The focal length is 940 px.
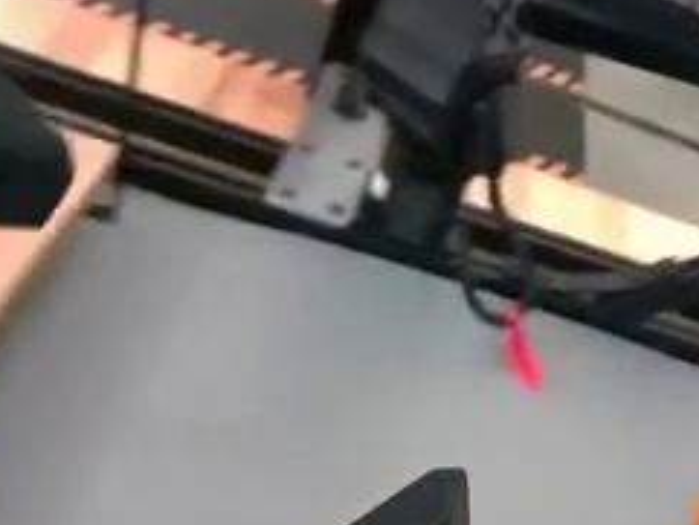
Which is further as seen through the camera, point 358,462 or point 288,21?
point 288,21

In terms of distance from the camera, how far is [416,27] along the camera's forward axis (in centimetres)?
51.0

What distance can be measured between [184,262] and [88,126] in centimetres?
12.1

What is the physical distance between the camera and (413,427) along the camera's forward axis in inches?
19.44

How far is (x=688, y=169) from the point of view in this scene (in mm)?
2577

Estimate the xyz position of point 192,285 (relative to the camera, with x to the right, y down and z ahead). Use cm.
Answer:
(-8.0, 1.4, 53.7)

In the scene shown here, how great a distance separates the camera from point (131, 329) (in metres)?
0.50

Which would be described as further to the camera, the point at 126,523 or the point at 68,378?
the point at 68,378

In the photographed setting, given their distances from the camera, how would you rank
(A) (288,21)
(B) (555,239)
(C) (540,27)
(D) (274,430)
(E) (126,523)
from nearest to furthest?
1. (E) (126,523)
2. (D) (274,430)
3. (B) (555,239)
4. (C) (540,27)
5. (A) (288,21)

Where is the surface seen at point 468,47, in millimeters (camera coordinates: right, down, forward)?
(63, -112, 500)

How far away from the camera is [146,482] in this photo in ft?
1.43

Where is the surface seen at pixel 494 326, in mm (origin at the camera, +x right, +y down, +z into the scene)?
(89, 39, 571)

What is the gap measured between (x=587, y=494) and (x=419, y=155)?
0.706ft

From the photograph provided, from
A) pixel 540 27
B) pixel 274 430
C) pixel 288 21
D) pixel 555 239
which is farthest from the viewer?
pixel 288 21

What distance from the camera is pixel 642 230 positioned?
0.70m

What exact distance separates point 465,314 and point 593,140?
2.11m

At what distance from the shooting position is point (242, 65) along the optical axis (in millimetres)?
734

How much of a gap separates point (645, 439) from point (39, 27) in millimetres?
476

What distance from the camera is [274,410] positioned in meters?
0.48

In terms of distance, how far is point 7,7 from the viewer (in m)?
0.70

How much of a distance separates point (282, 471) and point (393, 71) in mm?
219

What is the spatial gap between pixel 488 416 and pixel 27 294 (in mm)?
238

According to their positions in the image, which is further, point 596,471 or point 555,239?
point 555,239
